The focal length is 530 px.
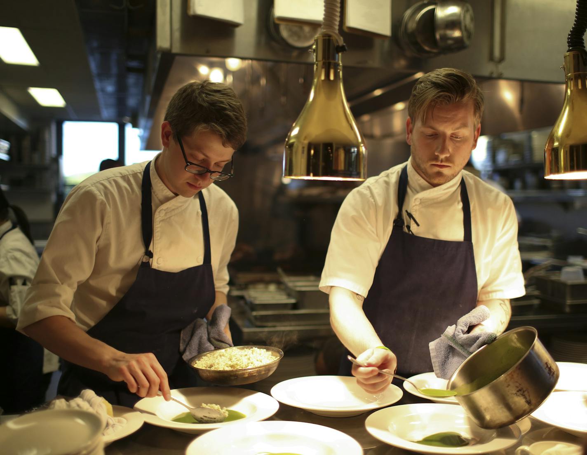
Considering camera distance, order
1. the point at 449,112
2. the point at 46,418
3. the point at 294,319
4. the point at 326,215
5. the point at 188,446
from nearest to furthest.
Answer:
the point at 46,418 < the point at 188,446 < the point at 449,112 < the point at 294,319 < the point at 326,215

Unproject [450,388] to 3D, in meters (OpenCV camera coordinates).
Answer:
(0.38, 0.39, 1.28)

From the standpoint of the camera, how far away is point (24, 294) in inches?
103

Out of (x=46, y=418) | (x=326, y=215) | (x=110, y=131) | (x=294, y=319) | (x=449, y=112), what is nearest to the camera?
(x=46, y=418)

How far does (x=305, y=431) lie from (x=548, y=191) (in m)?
5.11

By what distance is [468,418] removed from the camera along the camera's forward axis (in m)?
1.30

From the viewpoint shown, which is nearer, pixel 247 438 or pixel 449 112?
pixel 247 438

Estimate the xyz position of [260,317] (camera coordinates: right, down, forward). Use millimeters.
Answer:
(-174, 474, 2797)

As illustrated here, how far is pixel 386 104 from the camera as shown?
130 inches

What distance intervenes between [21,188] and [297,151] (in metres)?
6.21

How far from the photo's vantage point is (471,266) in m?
1.85

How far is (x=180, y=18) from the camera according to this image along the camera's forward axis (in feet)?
7.25

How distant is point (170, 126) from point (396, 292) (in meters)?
0.94

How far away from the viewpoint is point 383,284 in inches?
73.5

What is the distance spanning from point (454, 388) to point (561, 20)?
2288 mm

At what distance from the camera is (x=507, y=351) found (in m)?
1.28

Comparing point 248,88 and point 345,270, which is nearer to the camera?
point 345,270

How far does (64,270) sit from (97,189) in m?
0.26

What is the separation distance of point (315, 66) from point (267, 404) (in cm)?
87

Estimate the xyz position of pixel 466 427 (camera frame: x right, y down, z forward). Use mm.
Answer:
(412, 474, 1268)

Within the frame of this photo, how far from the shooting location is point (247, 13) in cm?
233

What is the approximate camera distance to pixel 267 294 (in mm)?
3293

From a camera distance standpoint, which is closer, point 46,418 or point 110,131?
point 46,418
